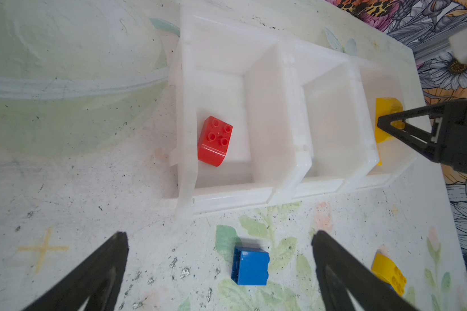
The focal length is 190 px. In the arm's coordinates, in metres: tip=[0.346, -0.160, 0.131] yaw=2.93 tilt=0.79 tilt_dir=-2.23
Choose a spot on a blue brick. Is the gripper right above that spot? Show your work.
Blue brick: at (251, 259)
Spot straight below the gripper: (183, 216)
Error right in the image ~ 0.081 m
Error up in the image ~ -0.050 m
Image right, in the arm's axes = (cos(yaw), sin(yaw)) = (cos(2.93), sin(2.93)) = (-0.978, 0.210)
Image up, in the arm's axes = (-sin(yaw), cos(yaw)) = (-0.210, -0.978)
Move = error right * image right + error up * image up = 0.081 * (-0.978, 0.210) + (-0.050) * (-0.210, -0.978) = (-0.069, 0.066) m
New position = tip + move = (0.346, -0.160) + (-0.069, 0.066) = (0.277, -0.094) m
Distance to move = sqrt((-0.069)**2 + 0.066**2) = 0.095 m
Lined up (within 0.02 m)? 0.095 >= 0.02, so no
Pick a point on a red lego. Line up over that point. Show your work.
Red lego: at (213, 140)
Spot straight below the gripper: (183, 216)
Error right in the image ~ 0.032 m
Error up in the image ~ 0.070 m
Image right, in the arm's axes = (cos(yaw), sin(yaw)) = (cos(2.93), sin(2.93)) = (-0.978, 0.210)
Image up, in the arm's axes = (-sin(yaw), cos(yaw)) = (-0.210, -0.978)
Move = error right * image right + error up * image up = 0.032 * (-0.978, 0.210) + 0.070 * (-0.210, -0.978) = (-0.046, -0.062) m
New position = tip + move = (0.346, -0.160) + (-0.046, -0.062) = (0.300, -0.222) m
Distance to move = sqrt((-0.046)**2 + (-0.062)**2) = 0.077 m
Lined up already (within 0.02 m)? 0.077 >= 0.02, so no
